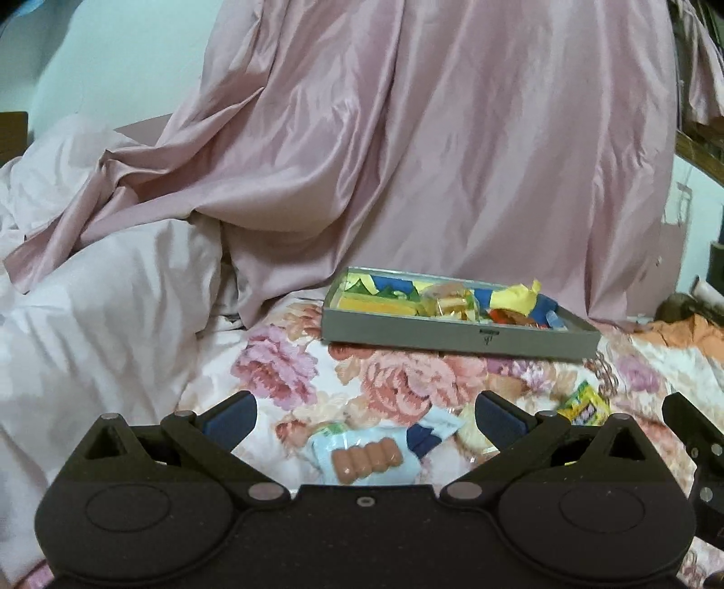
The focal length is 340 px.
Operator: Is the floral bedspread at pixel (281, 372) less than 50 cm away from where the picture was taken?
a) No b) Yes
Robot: b) Yes
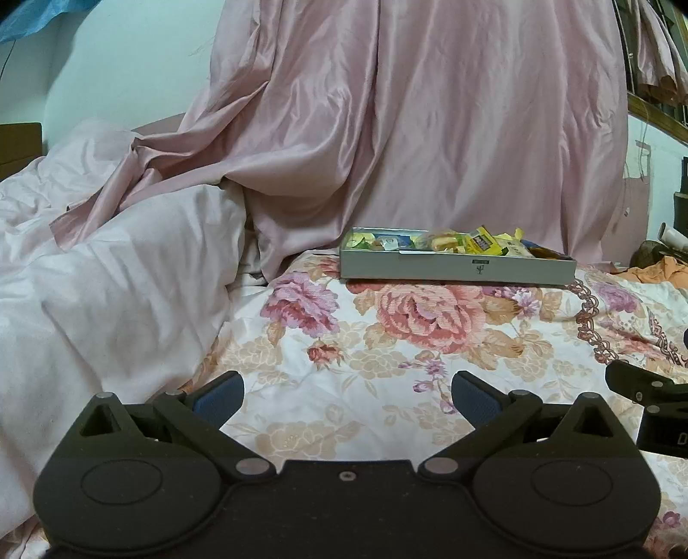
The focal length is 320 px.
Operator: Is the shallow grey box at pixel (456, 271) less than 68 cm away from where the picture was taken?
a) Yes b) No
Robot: a) Yes
